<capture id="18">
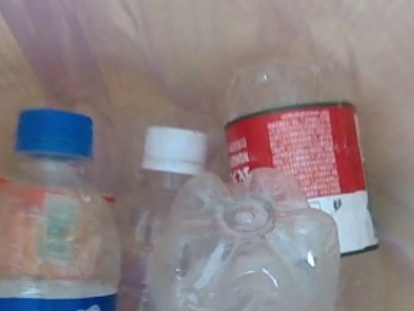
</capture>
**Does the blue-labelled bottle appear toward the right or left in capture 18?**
Left.

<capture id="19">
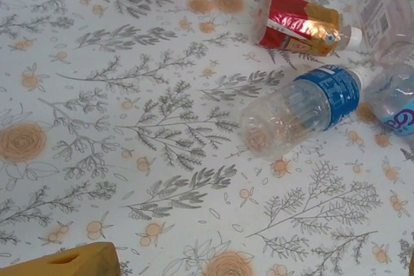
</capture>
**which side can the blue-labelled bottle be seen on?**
Right.

